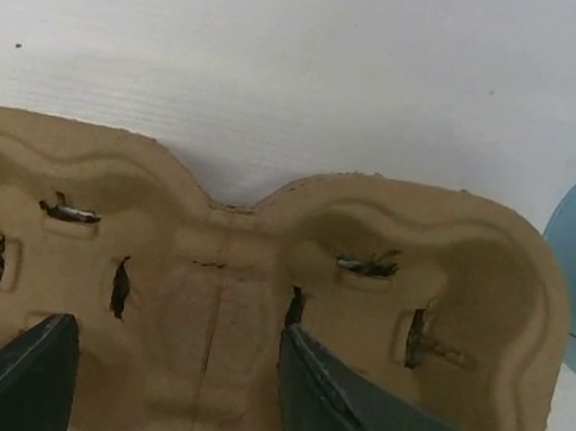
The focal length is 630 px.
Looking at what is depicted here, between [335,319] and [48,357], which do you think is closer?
[48,357]

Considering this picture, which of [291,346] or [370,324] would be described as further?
[370,324]

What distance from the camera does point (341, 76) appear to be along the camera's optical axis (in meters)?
0.254

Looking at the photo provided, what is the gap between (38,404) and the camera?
11.0 cm

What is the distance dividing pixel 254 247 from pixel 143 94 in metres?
0.090

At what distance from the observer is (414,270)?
231mm

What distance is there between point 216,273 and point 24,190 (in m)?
0.076

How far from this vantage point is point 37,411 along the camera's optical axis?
0.355ft

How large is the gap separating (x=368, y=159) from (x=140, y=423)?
0.136 metres

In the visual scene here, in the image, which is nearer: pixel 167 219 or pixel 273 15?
pixel 167 219

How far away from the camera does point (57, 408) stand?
125 mm

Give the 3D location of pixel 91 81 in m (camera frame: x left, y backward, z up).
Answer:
(0.077, -0.240, 0.052)

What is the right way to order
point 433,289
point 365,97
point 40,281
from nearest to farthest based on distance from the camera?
point 40,281, point 433,289, point 365,97

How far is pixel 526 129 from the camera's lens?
0.873 ft

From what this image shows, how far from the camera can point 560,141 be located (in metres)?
0.268

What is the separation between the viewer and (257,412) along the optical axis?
0.616 feet

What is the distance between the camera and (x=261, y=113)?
25.0 centimetres

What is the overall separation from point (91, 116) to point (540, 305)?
17.1 centimetres

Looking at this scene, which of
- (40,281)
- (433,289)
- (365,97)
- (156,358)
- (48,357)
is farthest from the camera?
(365,97)

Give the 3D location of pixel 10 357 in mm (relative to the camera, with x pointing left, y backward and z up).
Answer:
(50, -107, -26)

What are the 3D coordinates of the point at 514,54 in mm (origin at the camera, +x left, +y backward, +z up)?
(-88, -265, 63)

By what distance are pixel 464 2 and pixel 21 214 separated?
0.188m

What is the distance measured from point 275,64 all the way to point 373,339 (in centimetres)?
11.2
